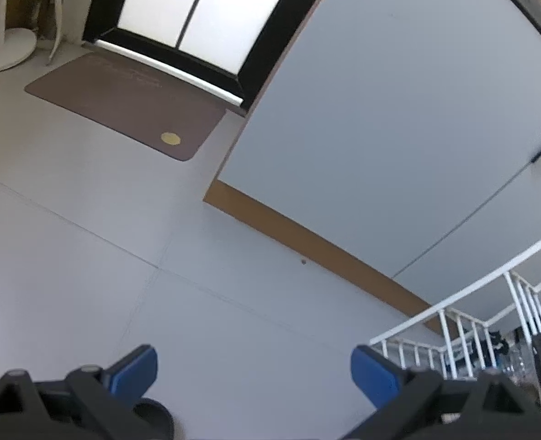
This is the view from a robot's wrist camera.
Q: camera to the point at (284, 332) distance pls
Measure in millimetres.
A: 666 mm
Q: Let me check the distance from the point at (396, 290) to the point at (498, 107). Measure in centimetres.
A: 53.8 cm
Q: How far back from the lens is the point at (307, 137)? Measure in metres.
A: 0.616 m
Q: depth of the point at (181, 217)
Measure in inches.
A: 28.6 in
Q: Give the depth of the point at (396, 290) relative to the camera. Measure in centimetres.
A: 83.9 cm
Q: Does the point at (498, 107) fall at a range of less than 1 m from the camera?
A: yes
